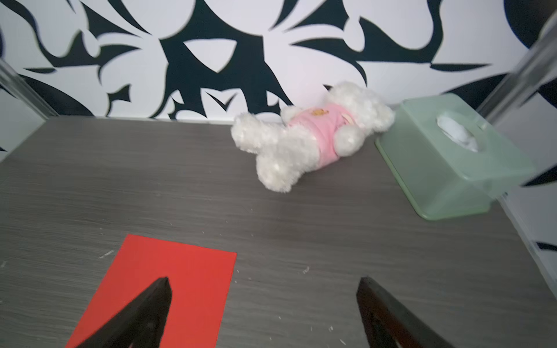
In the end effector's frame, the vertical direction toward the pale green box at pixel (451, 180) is down.
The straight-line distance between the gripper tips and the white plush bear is 28.0 cm.
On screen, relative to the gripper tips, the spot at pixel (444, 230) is higher.
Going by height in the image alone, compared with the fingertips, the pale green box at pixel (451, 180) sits higher.
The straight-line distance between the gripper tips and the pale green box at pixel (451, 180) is 32.6 cm.
